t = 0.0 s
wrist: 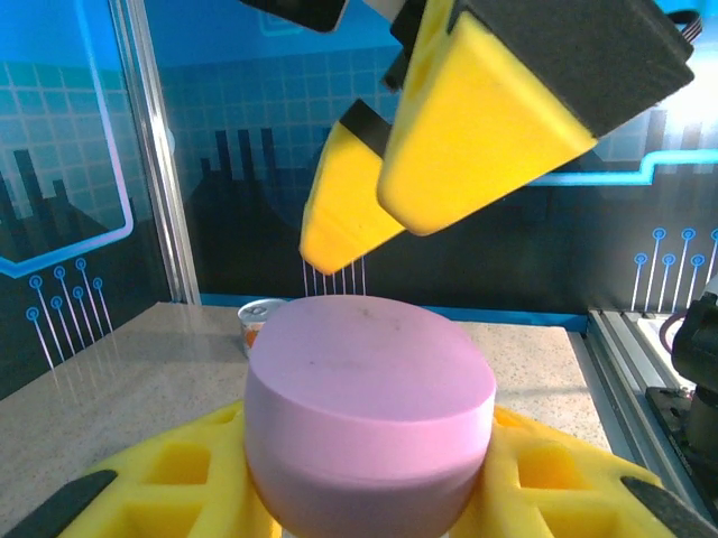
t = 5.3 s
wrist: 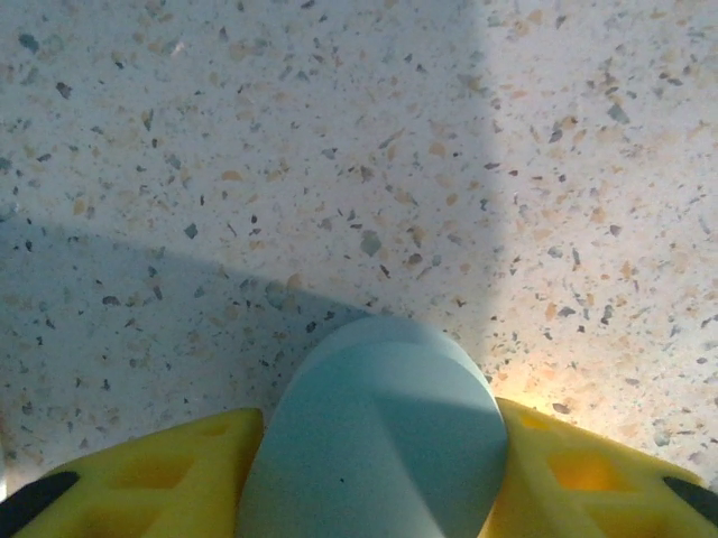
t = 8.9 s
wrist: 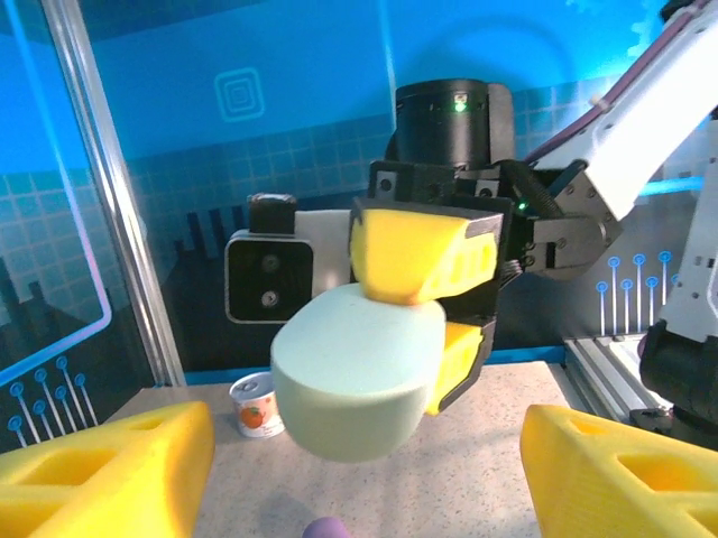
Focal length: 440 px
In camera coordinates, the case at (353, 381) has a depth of 3.8 in.
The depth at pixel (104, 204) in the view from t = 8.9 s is 29.5 in.
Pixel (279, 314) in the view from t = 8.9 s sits 8.5 in from the camera.
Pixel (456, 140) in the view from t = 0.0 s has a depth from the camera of 3.3 in.
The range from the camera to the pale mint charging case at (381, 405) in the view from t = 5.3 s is 2.7 in.
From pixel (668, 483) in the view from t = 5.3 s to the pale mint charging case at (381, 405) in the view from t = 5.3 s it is 1.6 in.
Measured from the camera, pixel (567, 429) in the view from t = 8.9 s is 3.1 in away.
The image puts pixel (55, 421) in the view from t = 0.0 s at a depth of 19.6 in.
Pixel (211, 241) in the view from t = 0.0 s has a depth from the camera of 32.6 in.
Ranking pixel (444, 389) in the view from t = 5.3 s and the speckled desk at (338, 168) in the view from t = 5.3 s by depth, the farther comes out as the speckled desk at (338, 168) in the view from t = 5.3 s.
